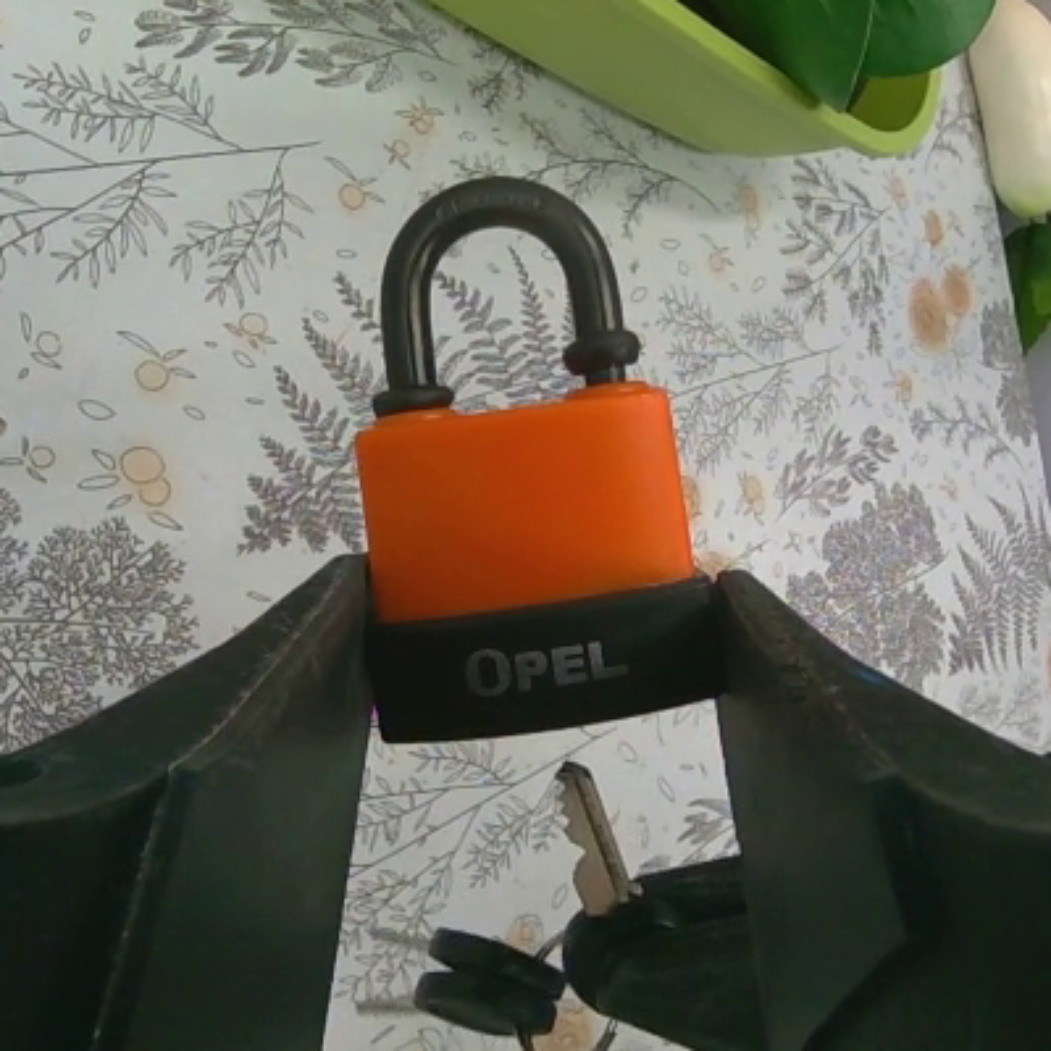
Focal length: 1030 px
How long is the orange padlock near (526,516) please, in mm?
Looks like 71 mm.
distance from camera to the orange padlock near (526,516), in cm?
13.0 cm.
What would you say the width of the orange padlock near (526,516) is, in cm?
Something like 4.1 cm.
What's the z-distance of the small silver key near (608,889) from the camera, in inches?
I'd say 5.9 in.
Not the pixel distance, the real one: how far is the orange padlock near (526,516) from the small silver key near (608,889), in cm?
About 6.0 cm apart.
